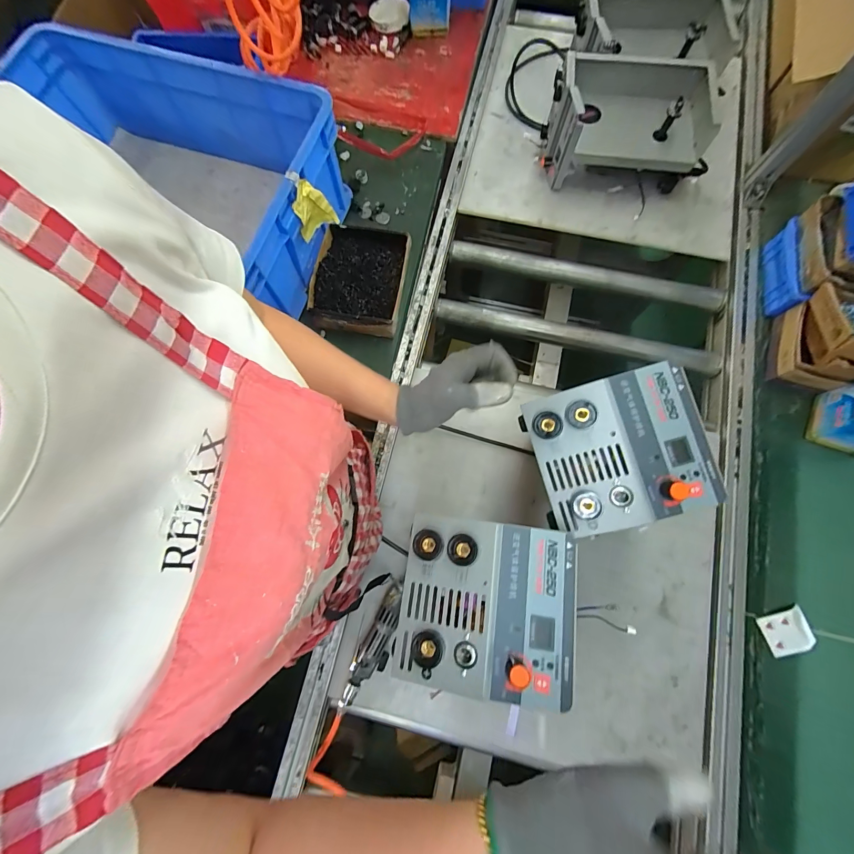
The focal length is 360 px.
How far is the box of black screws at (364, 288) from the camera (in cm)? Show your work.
Opposite edges: (366, 226), (348, 332)
True size across the view ≈ 21.5 cm
Apparent size = √((366 − 348)² + (332 − 226)²) = 108 px
Distance = focal length × true size ÷ apparent size = 360 × 21.5 ÷ 108 = 71.7 cm
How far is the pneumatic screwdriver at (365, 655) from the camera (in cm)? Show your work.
Opposite edges: (402, 584), (341, 715)
True size across the view ≈ 23.4 cm
Apparent size = √((402 − 341)² + (715 − 584)²) = 145 px
Distance = focal length × true size ÷ apparent size = 360 × 23.4 ÷ 145 = 58.1 cm
